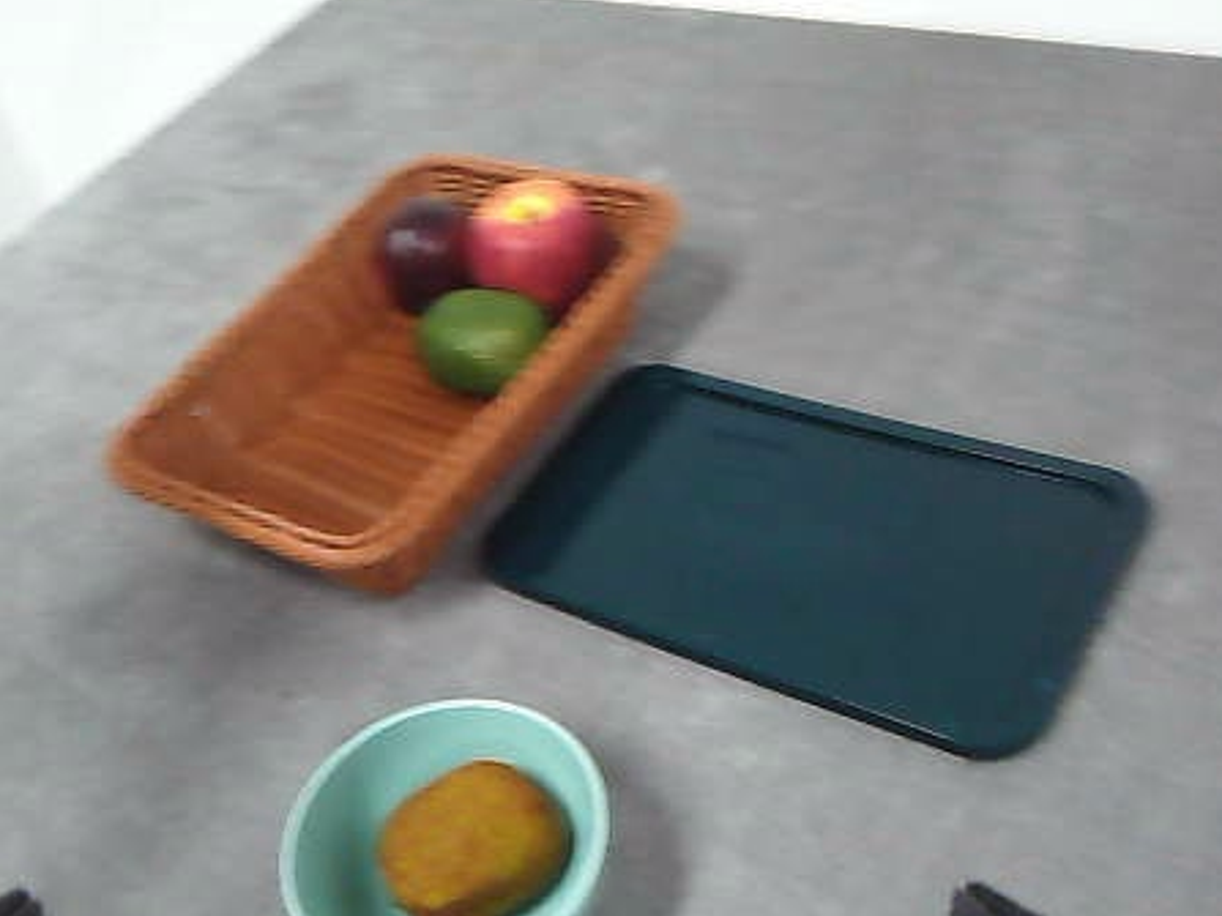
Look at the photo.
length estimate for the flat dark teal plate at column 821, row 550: 10.6 in
